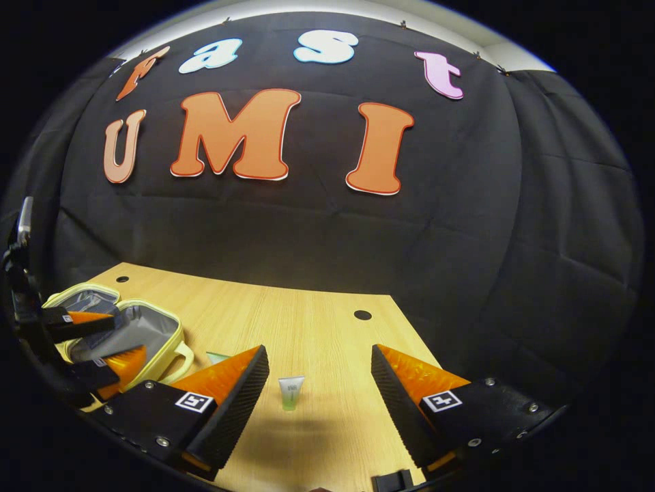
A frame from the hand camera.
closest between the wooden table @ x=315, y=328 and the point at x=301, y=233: The wooden table @ x=315, y=328
